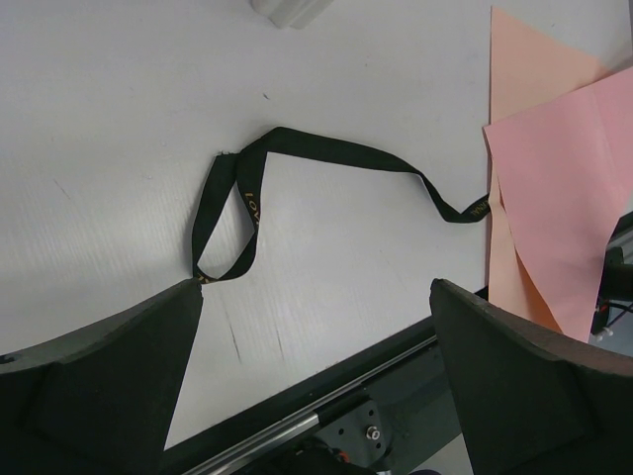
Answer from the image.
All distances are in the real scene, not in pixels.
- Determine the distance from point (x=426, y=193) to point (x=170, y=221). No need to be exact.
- 0.29 meters
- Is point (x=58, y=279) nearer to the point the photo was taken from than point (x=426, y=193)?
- yes
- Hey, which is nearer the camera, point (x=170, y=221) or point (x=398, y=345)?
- point (x=170, y=221)
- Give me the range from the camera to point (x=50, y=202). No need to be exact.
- 0.27 meters
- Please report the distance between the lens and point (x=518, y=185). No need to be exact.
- 0.55 meters
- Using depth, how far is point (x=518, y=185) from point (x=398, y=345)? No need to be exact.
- 0.30 meters
